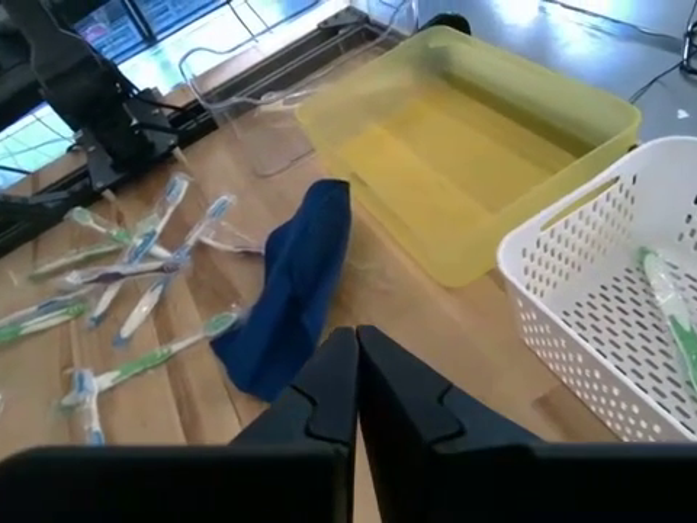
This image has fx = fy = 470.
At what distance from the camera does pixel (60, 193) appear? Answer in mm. about 594 millimeters
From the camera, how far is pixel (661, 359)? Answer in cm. about 29.9 centimeters
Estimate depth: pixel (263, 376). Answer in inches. about 14.2 inches
